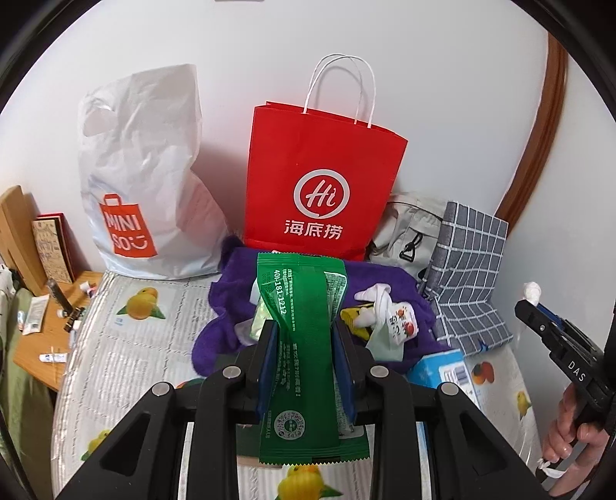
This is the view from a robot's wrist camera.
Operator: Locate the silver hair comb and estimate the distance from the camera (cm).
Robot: can't see any silver hair comb
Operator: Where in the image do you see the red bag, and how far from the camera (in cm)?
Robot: (319,177), 32 cm
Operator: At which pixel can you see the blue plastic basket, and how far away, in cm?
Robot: not in view
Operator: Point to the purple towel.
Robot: (230,300)
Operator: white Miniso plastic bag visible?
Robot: yes
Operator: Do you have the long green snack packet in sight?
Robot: yes
